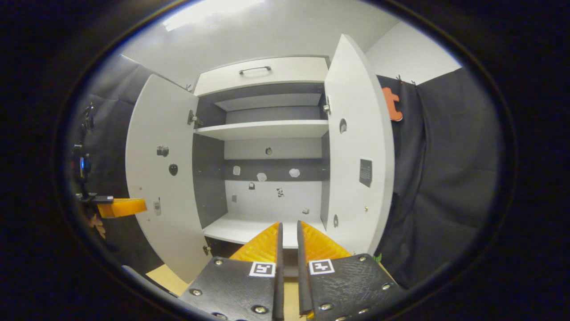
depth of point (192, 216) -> 37.7 cm.
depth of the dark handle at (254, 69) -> 38.0 cm.
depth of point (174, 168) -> 31.6 cm.
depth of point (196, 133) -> 42.1 cm.
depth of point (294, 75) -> 37.7 cm.
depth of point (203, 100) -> 42.6 cm.
